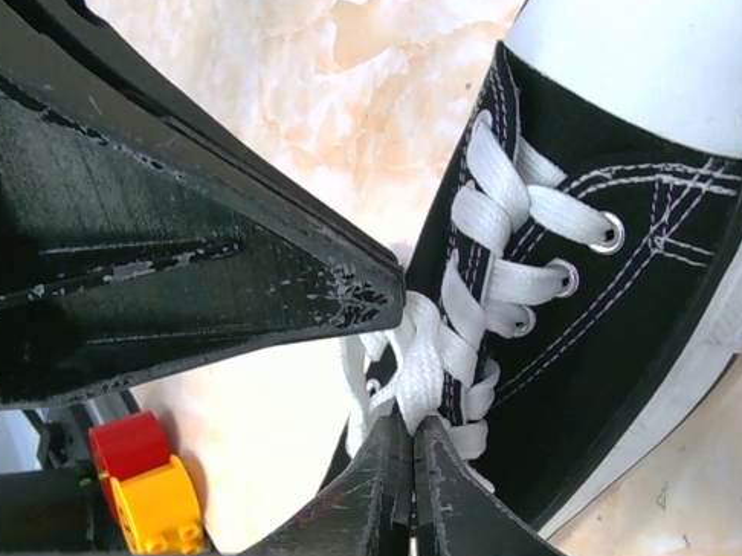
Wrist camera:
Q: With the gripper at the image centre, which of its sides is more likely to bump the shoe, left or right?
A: Right.
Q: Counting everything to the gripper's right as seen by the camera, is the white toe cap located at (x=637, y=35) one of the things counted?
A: Yes.
